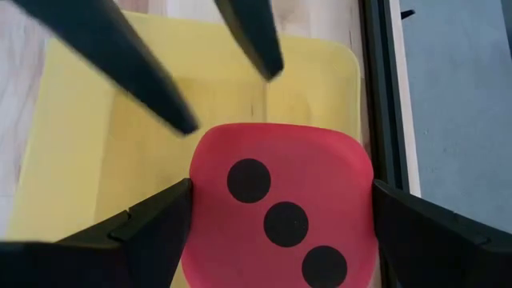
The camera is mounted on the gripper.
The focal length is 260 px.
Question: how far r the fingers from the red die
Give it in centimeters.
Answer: My estimate: 1.3 cm.

